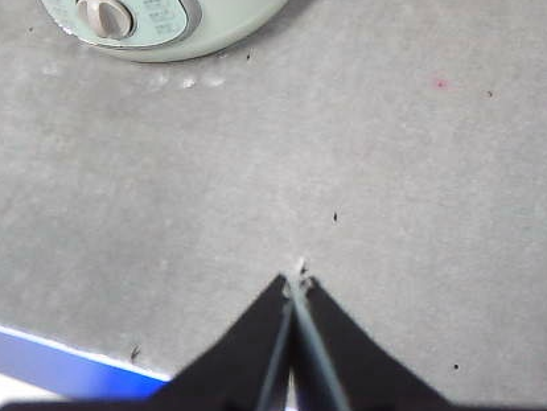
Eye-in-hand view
The spot at pixel (3,393) and the spot at pixel (66,116): which one is nearer to the camera? Tell me briefly. the spot at pixel (3,393)
How far into the scene is the spot at pixel (489,27), counting from the camera? Tell me briefly. Close to 44.9 centimeters.
How far is the spot at pixel (42,130) from where the picture was taken? Tell me briefly. Around 49.8 centimeters.
In this picture, how far from the camera is the spot at pixel (525,361)? Tell me briefly. Its depth is about 34.9 centimeters.
Where along the depth axis is the spot at pixel (369,181), counting from the camera? Tell me briefly. I'd say 41.8 centimeters.
I want to know how far the spot at pixel (143,225) is from the camera. Tell me briefly. Its depth is about 44.2 centimeters.
I need the actual distance from the spot at pixel (42,130) to the spot at pixel (525,361), not the on-screen one. Tell me briefly. I get 39.9 centimeters.
